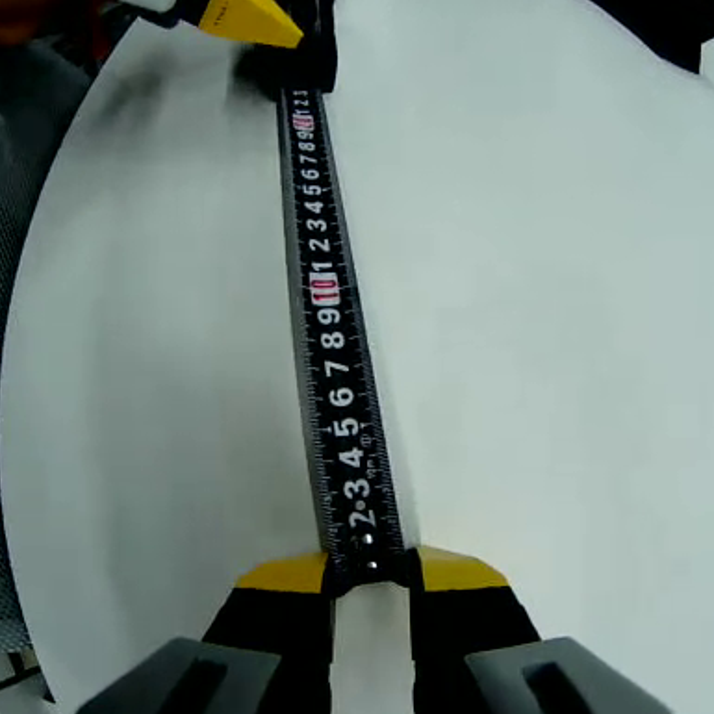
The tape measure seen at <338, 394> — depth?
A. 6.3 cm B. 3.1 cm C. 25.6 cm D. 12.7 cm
D
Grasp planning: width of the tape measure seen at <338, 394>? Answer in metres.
0.024 m
